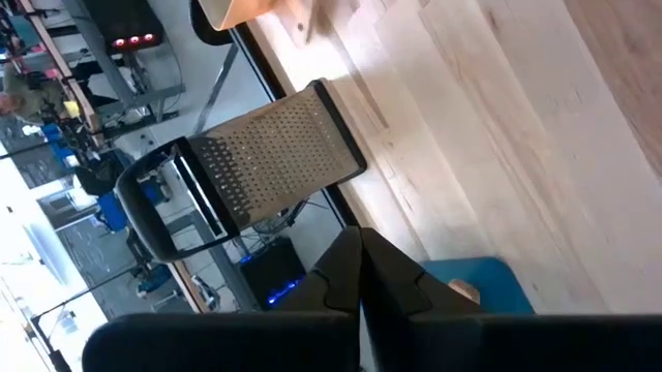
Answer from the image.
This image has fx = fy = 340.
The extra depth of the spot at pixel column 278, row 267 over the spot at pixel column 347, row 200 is 2.4 metres.
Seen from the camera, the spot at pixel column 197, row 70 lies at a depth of 2.9 metres.
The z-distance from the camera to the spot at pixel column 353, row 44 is 0.3 metres.
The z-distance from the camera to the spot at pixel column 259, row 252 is 2.9 metres.
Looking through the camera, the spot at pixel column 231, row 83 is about 2.5 metres away.
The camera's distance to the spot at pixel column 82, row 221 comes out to 3.3 metres.
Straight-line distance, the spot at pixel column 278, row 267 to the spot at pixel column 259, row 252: 0.2 metres.
